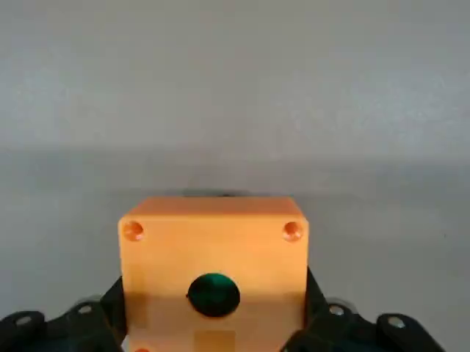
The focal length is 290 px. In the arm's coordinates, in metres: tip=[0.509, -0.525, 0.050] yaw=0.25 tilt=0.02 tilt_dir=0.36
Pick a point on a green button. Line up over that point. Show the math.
Green button: pixel (214, 294)
Going straight down, the gripper lands at: (221, 272)
Offset right in the image ≈ -0.001 m
Offset up in the image ≈ 0.005 m (as if seen from straight overhead; perspective puts the point's pixel below the landing spot)
Image right, in the arm's axes = (cos(yaw), sin(yaw)) = (cos(0.25), sin(0.25)) = (0.969, 0.247)
Image up, in the arm's axes = (-sin(yaw), cos(yaw)) = (-0.247, 0.969)
Move = offset right * image right + offset up * image up = -0.001 * (0.969, 0.247) + 0.005 * (-0.247, 0.969) = (-0.002, 0.005) m
Target = tip + move = (0.509, -0.525) + (-0.002, 0.005) = (0.507, -0.520) m
Distance to move = sqrt((-0.002)^2 + 0.005^2) = 0.005 m
Already lined up (within 0.02 m)? 0.005 < 0.02, so yes
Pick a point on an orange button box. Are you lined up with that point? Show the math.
Orange button box: pixel (213, 257)
Going straight down, the gripper lands at: (221, 272)
Offset right in the image ≈ -0.001 m
Offset up in the image ≈ 0.023 m
Image right, in the arm's axes = (cos(yaw), sin(yaw)) = (cos(0.25), sin(0.25)) = (0.969, 0.247)
Image up, in the arm's axes = (-sin(yaw), cos(yaw)) = (-0.247, 0.969)
Move = offset right * image right + offset up * image up = -0.001 * (0.969, 0.247) + 0.023 * (-0.247, 0.969) = (-0.007, 0.022) m
Target = tip + move = (0.509, -0.525) + (-0.007, 0.022) = (0.502, -0.503) m
Distance to move = sqrt((-0.007)^2 + 0.022^2) = 0.023 m
Lined up (within 0.02 m)? 0.023 >= 0.02, so no
